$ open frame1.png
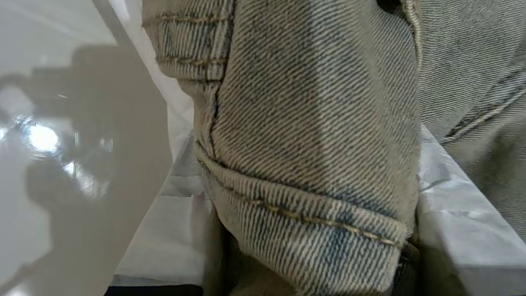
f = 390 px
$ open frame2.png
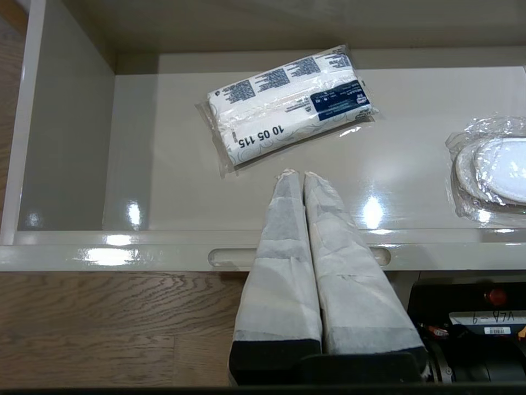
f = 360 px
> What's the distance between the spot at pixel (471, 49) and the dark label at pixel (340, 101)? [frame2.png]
approx. 0.214 m
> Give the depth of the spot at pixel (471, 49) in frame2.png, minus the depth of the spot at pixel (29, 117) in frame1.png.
0.255 m
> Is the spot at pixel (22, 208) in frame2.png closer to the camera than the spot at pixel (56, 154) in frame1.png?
no
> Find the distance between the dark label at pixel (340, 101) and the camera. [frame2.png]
approx. 0.438 m
